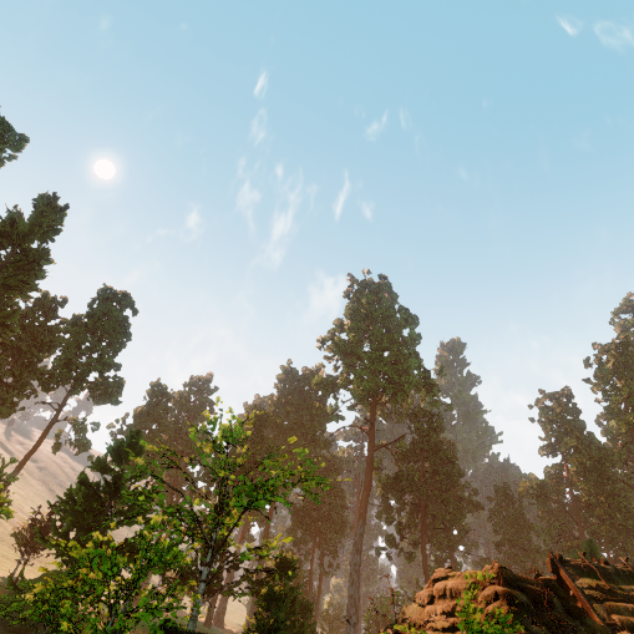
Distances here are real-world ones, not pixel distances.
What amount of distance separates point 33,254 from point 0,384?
12974mm

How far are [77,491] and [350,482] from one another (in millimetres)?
54530

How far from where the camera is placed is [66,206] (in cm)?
4432

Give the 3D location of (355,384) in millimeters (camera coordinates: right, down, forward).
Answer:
(5503, 9532, 56062)

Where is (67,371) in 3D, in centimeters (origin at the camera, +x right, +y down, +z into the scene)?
(-2567, 571, 4153)

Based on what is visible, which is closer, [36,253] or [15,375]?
[15,375]

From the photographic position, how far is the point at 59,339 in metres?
43.8

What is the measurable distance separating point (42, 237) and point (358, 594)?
2012 inches

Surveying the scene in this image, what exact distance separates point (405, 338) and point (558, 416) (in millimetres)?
25066

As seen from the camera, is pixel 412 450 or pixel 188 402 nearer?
pixel 412 450

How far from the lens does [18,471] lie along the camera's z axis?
40.2 m

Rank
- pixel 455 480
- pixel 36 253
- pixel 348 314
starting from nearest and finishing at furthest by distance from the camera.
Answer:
pixel 36 253 → pixel 455 480 → pixel 348 314

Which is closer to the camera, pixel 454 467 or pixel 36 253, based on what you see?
pixel 36 253

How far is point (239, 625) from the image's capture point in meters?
75.6

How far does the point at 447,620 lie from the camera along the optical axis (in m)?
13.3

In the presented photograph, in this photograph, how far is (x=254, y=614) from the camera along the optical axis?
21335mm

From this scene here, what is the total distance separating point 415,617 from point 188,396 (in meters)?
52.3

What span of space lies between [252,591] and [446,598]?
831 inches

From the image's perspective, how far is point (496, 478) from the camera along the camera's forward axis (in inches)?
2904

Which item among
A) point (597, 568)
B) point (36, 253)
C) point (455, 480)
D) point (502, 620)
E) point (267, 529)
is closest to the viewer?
point (502, 620)

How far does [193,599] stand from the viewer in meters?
11.8

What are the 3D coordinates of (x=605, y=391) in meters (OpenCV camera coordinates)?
(43.33, 11.27, 59.24)

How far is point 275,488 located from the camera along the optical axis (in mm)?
19230
